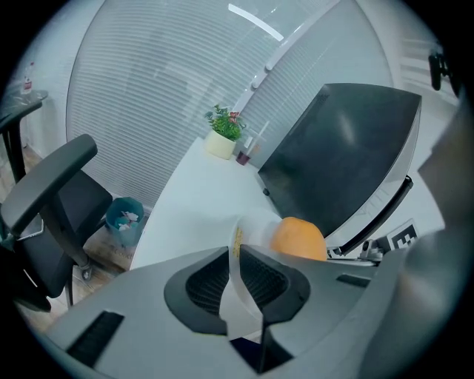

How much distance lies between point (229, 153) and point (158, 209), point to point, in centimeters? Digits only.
35.3

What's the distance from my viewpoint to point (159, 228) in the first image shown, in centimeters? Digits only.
11.6

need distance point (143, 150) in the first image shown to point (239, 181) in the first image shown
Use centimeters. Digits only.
54.5

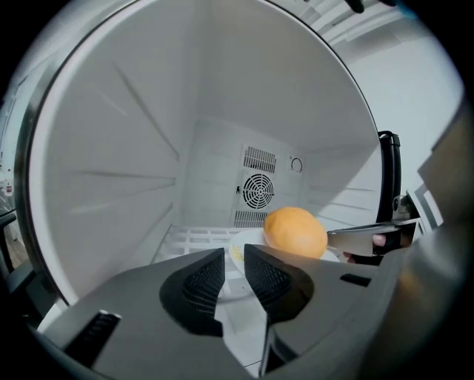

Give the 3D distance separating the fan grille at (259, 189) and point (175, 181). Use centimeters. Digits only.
16.9

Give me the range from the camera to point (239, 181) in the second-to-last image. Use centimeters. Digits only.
34.7

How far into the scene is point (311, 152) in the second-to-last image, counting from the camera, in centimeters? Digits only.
25.8

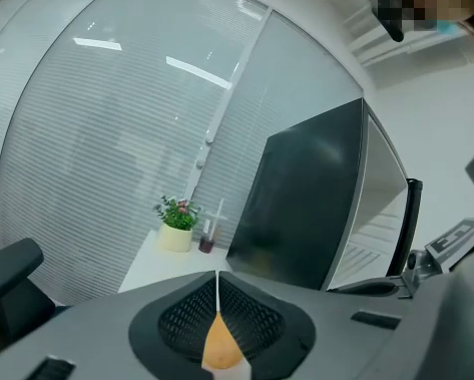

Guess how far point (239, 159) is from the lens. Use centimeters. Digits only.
67.7

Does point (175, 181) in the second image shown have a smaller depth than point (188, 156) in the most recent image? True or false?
true

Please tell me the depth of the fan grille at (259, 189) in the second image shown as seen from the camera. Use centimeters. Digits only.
24.5

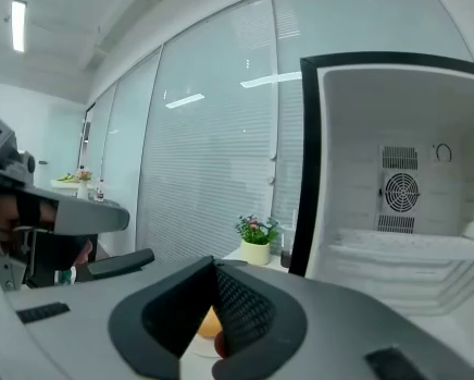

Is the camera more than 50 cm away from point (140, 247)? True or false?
true

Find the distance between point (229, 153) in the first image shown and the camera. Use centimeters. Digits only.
43.1

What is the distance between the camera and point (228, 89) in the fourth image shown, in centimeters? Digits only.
82.2

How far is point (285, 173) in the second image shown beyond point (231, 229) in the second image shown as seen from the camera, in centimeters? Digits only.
6.0

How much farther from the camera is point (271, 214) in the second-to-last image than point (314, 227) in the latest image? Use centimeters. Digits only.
16.8

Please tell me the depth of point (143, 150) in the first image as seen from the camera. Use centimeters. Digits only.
46.8

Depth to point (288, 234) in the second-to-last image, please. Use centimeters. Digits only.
28.6

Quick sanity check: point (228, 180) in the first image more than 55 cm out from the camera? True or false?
false

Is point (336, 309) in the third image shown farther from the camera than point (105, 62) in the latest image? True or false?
false

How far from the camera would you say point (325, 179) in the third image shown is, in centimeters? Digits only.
25.6

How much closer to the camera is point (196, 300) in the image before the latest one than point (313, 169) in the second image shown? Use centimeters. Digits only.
21.9

